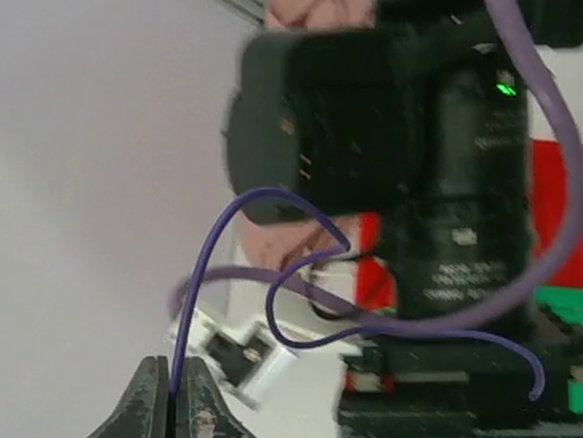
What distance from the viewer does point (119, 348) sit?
0.816 meters

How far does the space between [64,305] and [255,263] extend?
231mm

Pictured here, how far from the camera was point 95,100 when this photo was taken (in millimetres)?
892

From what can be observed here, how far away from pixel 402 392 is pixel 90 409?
23.49 inches

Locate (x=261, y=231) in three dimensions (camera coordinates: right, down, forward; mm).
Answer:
(-37, 16, 805)

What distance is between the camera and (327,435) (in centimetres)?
68.5

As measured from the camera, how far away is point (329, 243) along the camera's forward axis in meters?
0.777

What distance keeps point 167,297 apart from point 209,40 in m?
0.409

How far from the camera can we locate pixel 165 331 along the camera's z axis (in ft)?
2.849

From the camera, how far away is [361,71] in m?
0.245

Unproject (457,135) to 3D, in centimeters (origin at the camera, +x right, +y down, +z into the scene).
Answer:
(5.9, -3.0, 26.9)

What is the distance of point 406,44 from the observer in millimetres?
252

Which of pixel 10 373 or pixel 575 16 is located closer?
pixel 575 16

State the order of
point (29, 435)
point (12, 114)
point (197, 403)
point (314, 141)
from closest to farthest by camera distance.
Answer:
point (197, 403), point (314, 141), point (29, 435), point (12, 114)

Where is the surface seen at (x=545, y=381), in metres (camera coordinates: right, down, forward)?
(0.090, 0.059, 0.262)

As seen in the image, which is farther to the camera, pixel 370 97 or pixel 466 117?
pixel 466 117

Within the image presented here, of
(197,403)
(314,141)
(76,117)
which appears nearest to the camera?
(197,403)

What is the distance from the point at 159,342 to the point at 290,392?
203mm

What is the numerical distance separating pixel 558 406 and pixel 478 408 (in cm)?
3.0

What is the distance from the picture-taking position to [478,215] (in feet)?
0.892

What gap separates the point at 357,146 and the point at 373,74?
0.025 metres

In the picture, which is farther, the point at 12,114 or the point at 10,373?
the point at 12,114

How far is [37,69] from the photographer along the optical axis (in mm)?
845
